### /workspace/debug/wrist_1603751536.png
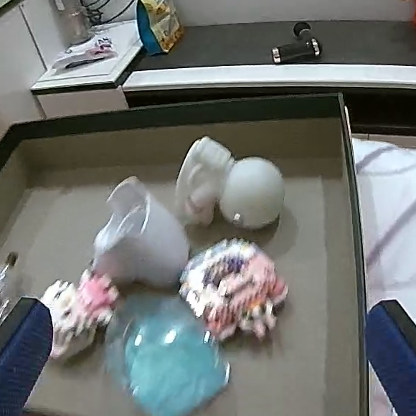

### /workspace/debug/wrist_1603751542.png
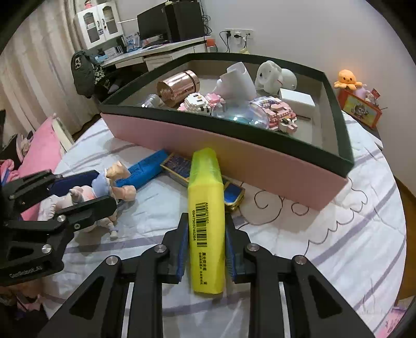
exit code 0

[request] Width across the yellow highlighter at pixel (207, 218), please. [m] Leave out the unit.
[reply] 0.024
